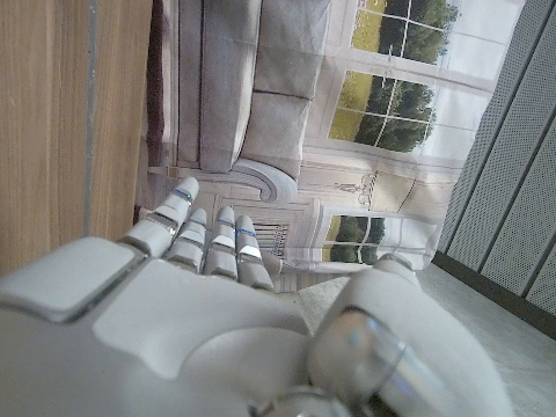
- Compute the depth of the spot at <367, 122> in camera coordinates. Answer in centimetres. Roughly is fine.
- Looks like 66 centimetres.
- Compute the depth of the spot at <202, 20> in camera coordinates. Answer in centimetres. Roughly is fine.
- Looks like 56 centimetres.
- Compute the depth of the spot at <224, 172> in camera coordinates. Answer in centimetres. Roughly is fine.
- Looks like 64 centimetres.
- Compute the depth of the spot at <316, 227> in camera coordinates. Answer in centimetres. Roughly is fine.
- Looks like 73 centimetres.
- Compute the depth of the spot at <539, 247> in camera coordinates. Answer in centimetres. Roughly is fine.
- Looks like 109 centimetres.
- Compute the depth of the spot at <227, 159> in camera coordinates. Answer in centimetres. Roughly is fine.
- Looks like 64 centimetres.
